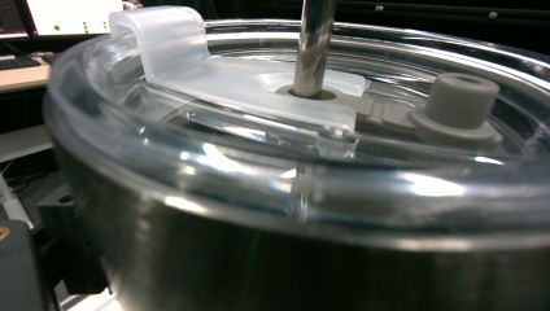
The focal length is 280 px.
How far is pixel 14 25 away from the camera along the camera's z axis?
1459mm

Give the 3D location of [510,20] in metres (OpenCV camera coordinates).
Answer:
(0.642, -0.371, 0.764)

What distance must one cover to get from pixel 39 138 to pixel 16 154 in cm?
16.7

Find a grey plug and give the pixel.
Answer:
(459, 103)

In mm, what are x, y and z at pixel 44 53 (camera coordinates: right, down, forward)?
(-1304, -578, 1580)

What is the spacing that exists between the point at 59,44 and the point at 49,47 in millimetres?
51

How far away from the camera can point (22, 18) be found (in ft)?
4.791

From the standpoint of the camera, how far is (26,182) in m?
1.823

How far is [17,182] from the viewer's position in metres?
1.798

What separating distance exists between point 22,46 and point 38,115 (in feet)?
1.454

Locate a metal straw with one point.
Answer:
(314, 44)

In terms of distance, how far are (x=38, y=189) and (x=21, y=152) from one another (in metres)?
0.363

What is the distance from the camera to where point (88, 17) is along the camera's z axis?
5.589 ft

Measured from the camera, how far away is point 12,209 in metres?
1.530

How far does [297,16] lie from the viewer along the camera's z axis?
114.6 centimetres

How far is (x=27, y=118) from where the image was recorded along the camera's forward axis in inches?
67.60
